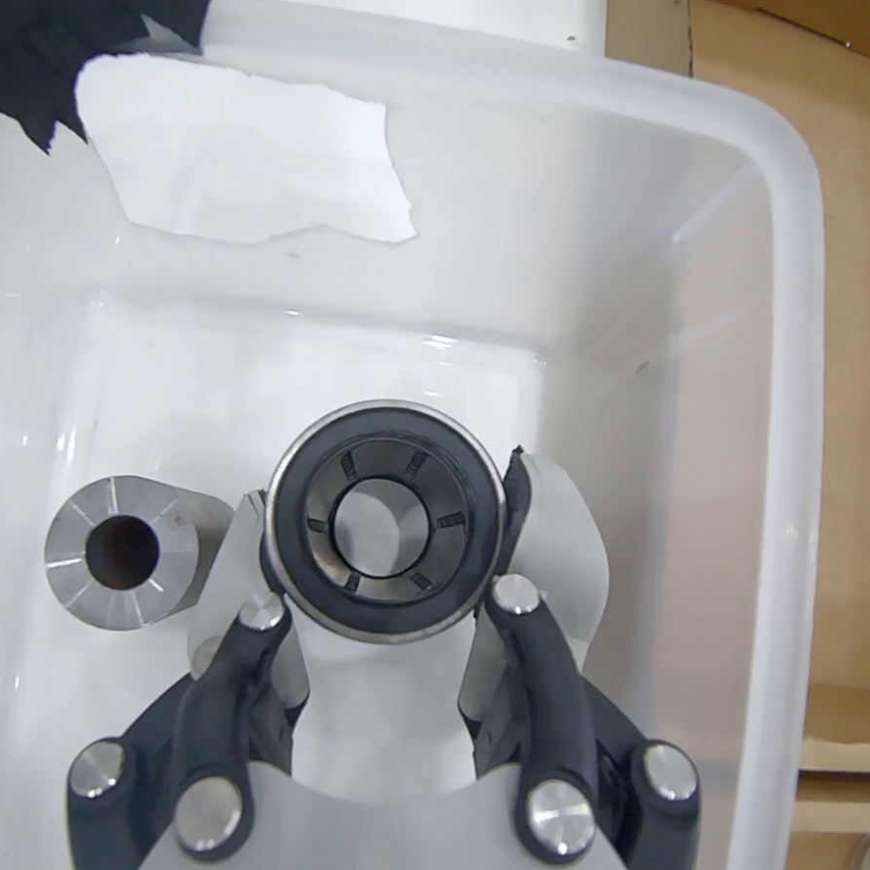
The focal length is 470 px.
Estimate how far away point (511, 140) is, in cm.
9.3
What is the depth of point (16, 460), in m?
0.155
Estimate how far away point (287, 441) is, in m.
0.169
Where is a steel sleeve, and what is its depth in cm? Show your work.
Location: (121, 566)
Edges: (110, 628), (152, 479)
Apparent size = √((152 - 110)² + (628 - 479)²) = 155 px
Real size ≈ 3.7 cm
Distance = focal length × real size / apparent size = 470 × 3.7 / 155 = 11.2 cm
